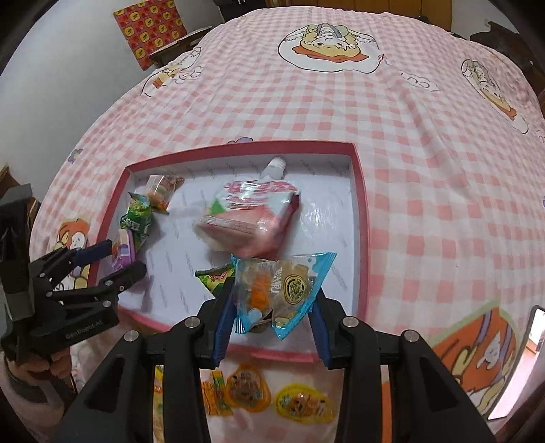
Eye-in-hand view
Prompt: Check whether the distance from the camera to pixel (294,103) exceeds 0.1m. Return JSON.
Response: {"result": true}

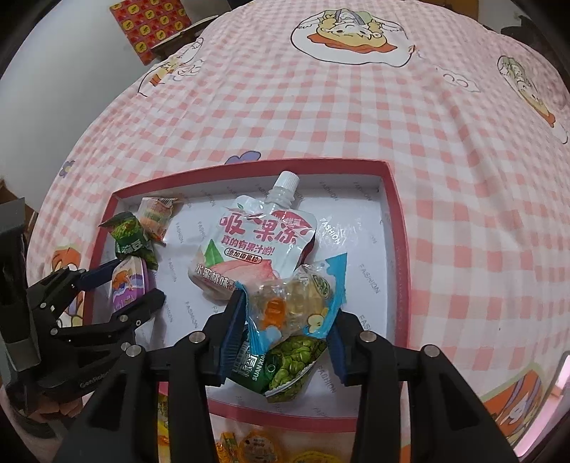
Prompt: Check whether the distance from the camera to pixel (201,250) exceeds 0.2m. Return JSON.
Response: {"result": false}

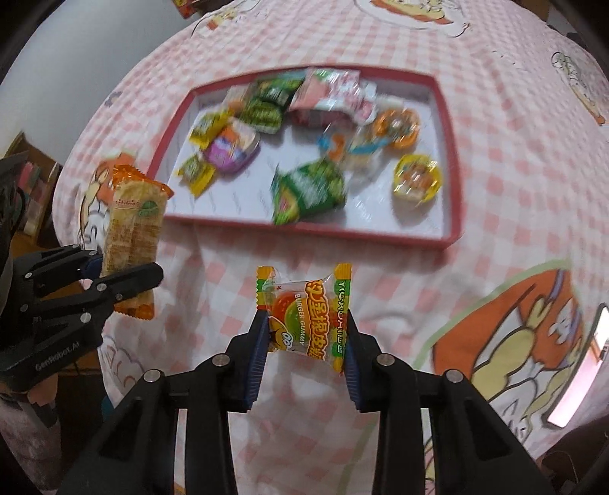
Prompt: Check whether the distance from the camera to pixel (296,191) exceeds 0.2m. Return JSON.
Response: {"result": false}

